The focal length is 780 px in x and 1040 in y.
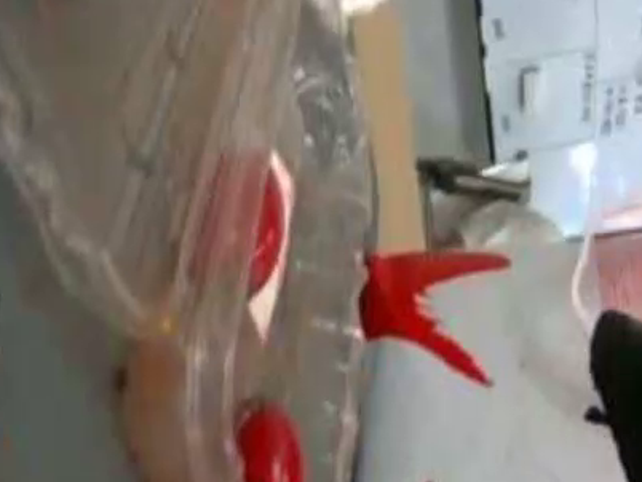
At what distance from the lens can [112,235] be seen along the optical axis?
0.16m

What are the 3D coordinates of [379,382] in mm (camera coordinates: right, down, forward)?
(30, 57, 421)

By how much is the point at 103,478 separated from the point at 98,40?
0.226 feet

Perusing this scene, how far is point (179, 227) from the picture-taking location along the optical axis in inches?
7.40

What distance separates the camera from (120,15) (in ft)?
0.57

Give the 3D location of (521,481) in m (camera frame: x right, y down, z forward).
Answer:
(0.086, 0.078, 0.343)

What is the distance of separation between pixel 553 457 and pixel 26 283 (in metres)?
0.27

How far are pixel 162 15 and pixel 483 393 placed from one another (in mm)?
241

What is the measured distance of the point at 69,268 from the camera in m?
0.15

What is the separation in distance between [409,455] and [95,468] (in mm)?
247

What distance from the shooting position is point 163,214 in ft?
0.60

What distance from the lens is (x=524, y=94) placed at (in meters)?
2.93

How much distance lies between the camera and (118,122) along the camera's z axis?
168 millimetres

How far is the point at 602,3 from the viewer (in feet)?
8.94

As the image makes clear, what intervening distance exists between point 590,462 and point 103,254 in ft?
0.81

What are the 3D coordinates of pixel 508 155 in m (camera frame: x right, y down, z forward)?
(0.691, -0.237, 3.057)

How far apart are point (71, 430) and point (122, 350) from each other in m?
0.02

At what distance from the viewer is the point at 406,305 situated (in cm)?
44.4
